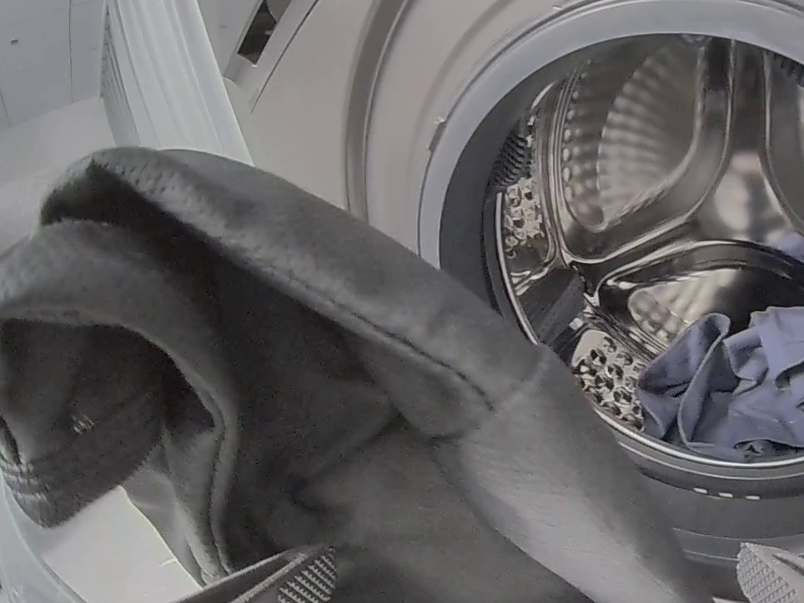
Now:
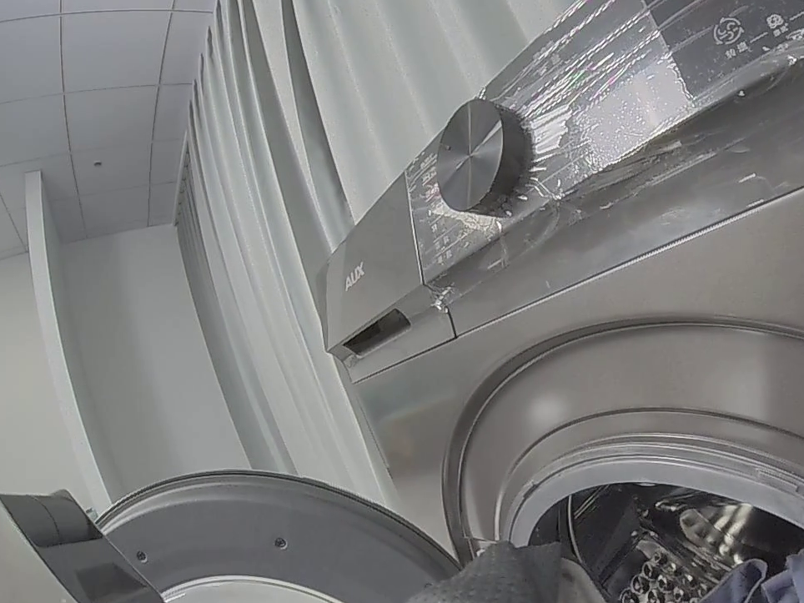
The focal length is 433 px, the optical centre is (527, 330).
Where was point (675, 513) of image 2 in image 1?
[624, 293]
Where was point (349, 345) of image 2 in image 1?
[245, 51]
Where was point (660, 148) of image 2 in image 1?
out of view
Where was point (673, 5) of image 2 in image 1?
out of view
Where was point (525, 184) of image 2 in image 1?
out of view
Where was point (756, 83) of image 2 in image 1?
out of view
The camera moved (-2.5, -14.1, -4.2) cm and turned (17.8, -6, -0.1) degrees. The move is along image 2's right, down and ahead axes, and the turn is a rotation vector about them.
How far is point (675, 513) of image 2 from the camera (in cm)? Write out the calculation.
In image 1: (624, 293)
Lens distortion: too large to triangulate
Depth ≈ 57.9 cm
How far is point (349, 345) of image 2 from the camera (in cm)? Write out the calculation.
In image 1: (245, 51)
Lens distortion: too large to triangulate
Depth ≈ 39.0 cm
